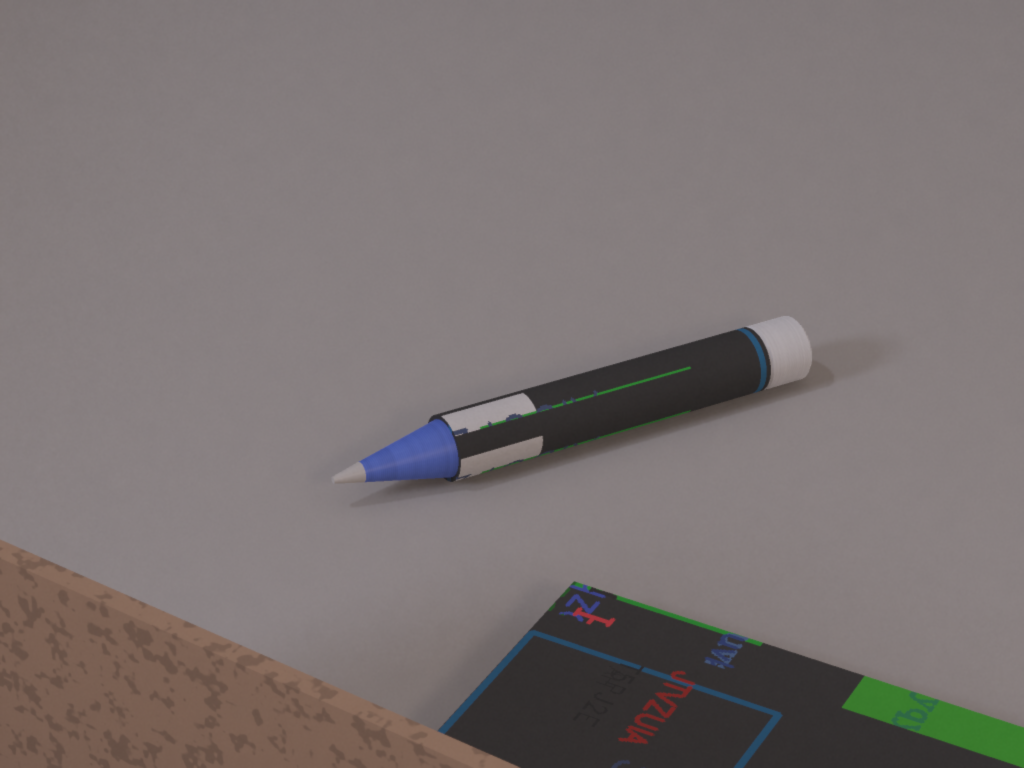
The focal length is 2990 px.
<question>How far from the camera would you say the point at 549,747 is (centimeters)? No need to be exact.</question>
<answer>67 cm</answer>
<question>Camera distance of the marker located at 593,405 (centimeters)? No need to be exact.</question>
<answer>79 cm</answer>
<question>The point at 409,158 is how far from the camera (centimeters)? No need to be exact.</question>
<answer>94 cm</answer>
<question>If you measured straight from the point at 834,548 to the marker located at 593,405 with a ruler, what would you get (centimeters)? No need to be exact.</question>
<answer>8 cm</answer>
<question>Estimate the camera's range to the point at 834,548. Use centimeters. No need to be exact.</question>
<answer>76 cm</answer>
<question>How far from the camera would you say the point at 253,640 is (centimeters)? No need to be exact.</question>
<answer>72 cm</answer>
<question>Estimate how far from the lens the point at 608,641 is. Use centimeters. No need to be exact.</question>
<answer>70 cm</answer>
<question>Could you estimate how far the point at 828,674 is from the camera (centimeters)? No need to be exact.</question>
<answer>69 cm</answer>
